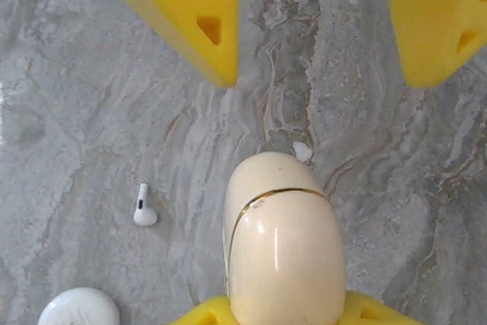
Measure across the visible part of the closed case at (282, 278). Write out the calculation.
Real span ≈ 2.3 cm
Endpoints: (227, 283), (346, 273)
Span in the image = √((346 - 227)² + (283 - 273)²) = 119 px
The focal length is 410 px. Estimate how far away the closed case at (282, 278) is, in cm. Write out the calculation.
Depth = focal length × real span / span in the image = 410 × 2.3 / 119 = 7.9 cm
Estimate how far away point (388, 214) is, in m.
0.367
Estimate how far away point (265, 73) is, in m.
0.367
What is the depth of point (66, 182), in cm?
29.9
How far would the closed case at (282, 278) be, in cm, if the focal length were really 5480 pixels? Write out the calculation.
Depth = focal length × real span / span in the image = 5480 × 2.3 / 119 = 105.9 cm
